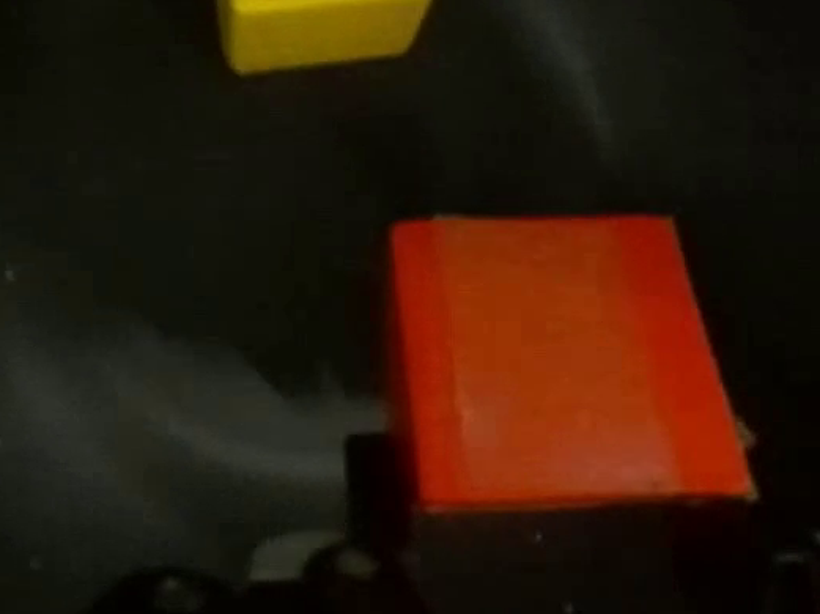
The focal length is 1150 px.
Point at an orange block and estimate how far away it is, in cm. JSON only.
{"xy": [557, 399], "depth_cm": 14.8}
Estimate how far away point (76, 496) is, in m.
0.19
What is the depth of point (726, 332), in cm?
17.8
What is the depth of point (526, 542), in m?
0.14
